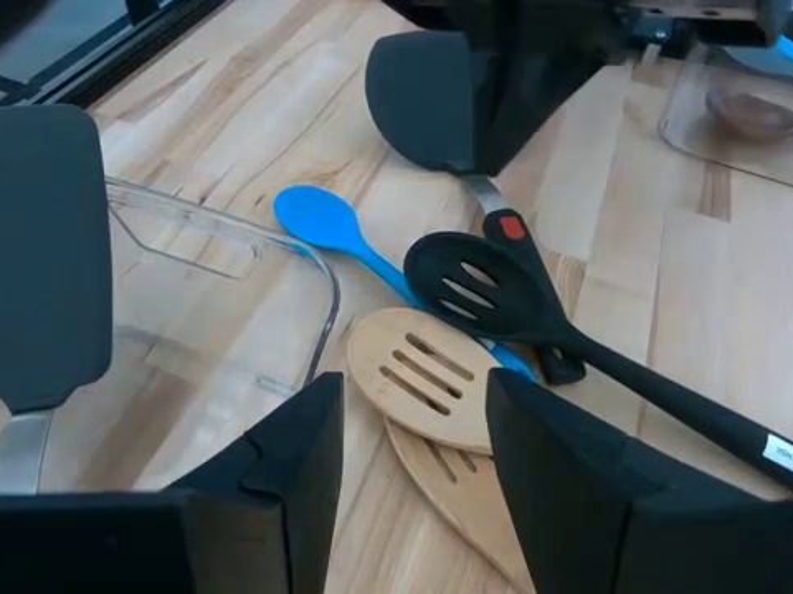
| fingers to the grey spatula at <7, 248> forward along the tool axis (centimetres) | 11.2 |
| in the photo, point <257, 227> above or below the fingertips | above |
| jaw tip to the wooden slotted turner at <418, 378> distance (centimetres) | 16.7 |
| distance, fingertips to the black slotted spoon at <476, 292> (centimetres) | 19.4 |
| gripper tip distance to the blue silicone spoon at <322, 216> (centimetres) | 25.0 |
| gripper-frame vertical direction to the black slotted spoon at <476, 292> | down |
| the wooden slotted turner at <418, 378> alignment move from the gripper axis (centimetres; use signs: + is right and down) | 1.3, 7.5 |
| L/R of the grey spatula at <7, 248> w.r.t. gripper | left |
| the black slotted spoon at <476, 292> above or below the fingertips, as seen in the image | above |
